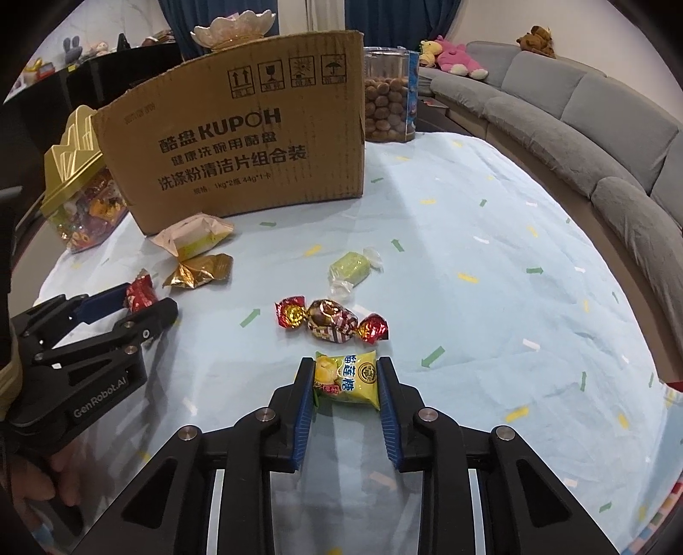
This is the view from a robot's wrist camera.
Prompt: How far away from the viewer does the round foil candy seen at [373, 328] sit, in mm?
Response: approximately 132 mm

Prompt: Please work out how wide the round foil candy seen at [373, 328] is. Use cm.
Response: approximately 1.7 cm

